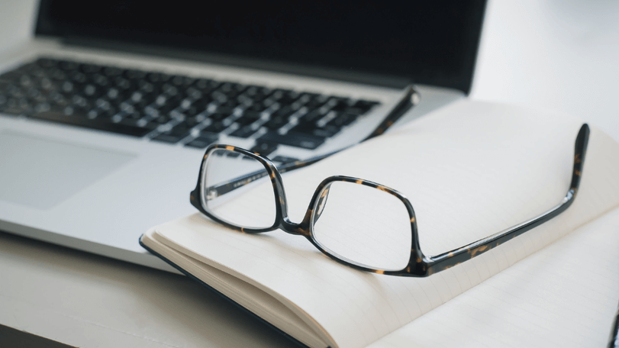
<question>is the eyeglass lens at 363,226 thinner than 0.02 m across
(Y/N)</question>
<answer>N</answer>
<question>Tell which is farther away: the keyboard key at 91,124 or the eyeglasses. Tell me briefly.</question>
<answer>Farther: the keyboard key</answer>
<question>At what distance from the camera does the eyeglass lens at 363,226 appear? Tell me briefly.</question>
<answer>0.309 m, roughly.</answer>
